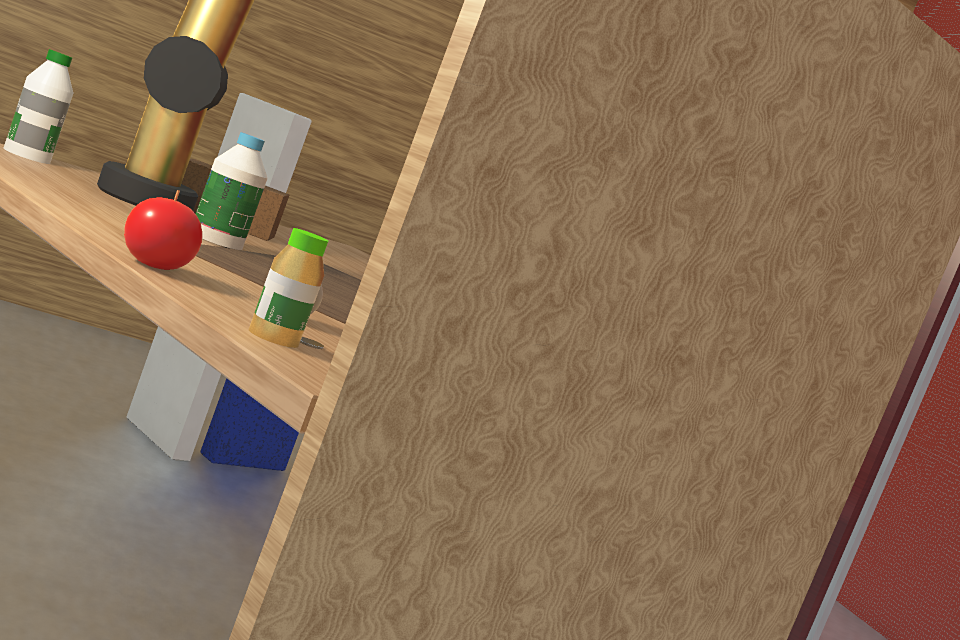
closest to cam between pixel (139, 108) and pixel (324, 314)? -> pixel (324, 314)
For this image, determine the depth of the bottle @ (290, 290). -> 93.0 cm
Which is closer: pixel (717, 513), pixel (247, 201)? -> pixel (717, 513)
